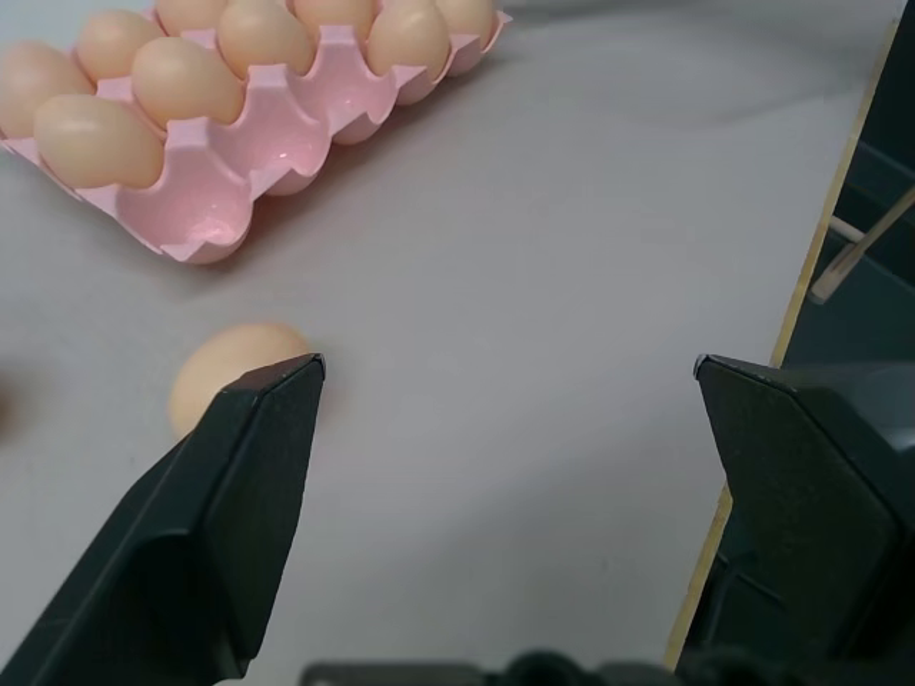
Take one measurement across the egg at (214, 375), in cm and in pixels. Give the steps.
Physical size ≈ 4.4 cm
Edges: (169, 406), (287, 326)
Size in the image = √((287 - 169)² + (406 - 326)²) = 143 px
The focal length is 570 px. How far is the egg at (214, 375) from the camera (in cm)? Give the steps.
Depth = focal length · physical size / size in the image = 570 · 4.4 / 143 = 17.5 cm
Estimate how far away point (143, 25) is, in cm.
24.9
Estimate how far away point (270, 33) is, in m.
0.250
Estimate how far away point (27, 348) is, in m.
0.206
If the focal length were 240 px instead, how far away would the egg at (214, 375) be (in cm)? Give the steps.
Depth = focal length · physical size / size in the image = 240 · 4.4 / 143 = 7.4 cm
